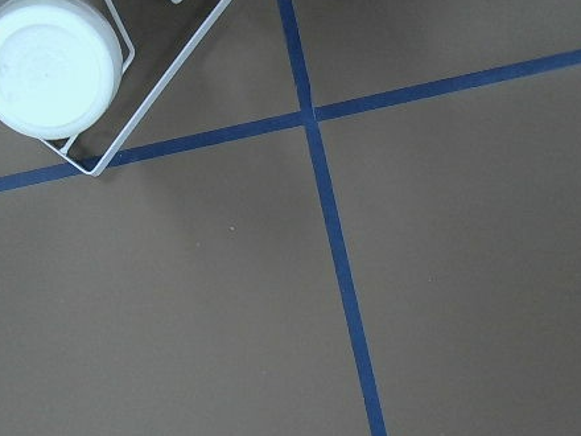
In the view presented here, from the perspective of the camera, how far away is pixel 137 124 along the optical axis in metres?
0.416

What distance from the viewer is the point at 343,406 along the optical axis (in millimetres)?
414

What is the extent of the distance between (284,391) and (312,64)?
0.729 ft

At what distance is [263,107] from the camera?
419 mm

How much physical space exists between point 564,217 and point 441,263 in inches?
3.39

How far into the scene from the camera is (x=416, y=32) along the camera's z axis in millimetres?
424

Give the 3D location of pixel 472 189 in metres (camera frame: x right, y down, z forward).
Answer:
(0.120, -0.019, 0.422)

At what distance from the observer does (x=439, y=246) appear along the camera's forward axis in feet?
1.377

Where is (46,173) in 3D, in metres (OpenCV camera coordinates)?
(-0.168, -0.031, 0.412)

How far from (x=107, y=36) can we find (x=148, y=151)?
5.94 inches

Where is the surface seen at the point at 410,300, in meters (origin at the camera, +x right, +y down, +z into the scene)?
(0.079, 0.055, 0.418)

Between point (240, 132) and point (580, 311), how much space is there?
0.254m

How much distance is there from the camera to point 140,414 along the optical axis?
409 millimetres

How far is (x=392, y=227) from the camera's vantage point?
419mm

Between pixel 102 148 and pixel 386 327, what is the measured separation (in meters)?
0.227

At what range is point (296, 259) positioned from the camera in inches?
16.39

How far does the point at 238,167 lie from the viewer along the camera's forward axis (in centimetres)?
41.7

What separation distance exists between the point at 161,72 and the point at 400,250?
7.97 inches
